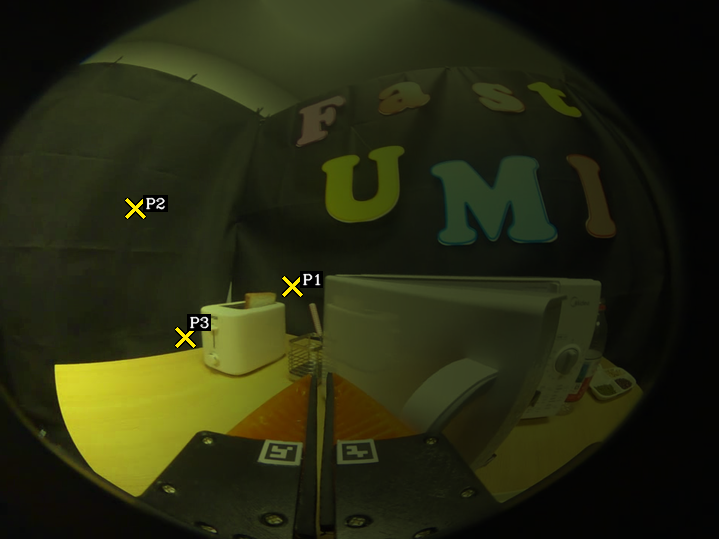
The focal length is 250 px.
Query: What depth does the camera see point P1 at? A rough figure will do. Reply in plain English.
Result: In camera coordinates, point P1 has a depth of 869 millimeters.
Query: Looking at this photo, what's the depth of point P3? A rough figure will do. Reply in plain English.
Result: From the viewpoint of this photo, point P3 is 734 millimeters away.
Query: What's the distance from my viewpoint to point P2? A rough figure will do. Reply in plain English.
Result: The depth of point P2 is 564 millimeters.
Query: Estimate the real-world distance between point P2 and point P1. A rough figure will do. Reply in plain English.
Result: The actual distance between point P2 and point P1 is close to 692 millimeters.
